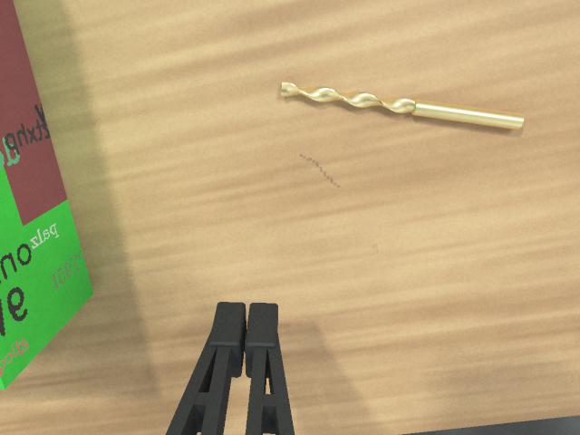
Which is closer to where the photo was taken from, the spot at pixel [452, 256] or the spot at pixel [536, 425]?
The spot at pixel [452, 256] is closest.
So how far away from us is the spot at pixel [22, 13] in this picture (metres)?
That's 0.115 m.
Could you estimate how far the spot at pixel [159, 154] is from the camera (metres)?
It's about 0.126 m away.
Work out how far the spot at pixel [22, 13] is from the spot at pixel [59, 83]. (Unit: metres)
About 0.019 m, straight-line.
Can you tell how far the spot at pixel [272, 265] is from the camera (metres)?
0.136 m or so.
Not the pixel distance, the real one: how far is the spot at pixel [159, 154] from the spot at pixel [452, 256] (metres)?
~0.090 m
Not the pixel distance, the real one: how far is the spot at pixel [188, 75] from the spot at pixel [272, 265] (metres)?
My estimate is 0.060 m.
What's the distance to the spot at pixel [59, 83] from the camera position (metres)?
It's 0.121 m away.
